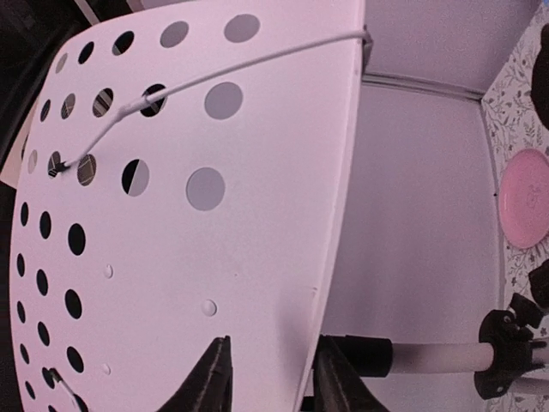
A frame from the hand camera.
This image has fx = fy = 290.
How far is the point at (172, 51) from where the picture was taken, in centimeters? approximately 14.1 centimeters
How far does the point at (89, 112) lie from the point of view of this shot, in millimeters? approximately 155 millimeters
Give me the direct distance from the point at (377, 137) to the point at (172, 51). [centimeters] approximately 64.2 centimeters
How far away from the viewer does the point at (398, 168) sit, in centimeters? approximately 65.5 centimeters
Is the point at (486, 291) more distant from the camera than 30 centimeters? yes
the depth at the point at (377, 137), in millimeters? approximately 692 millimeters
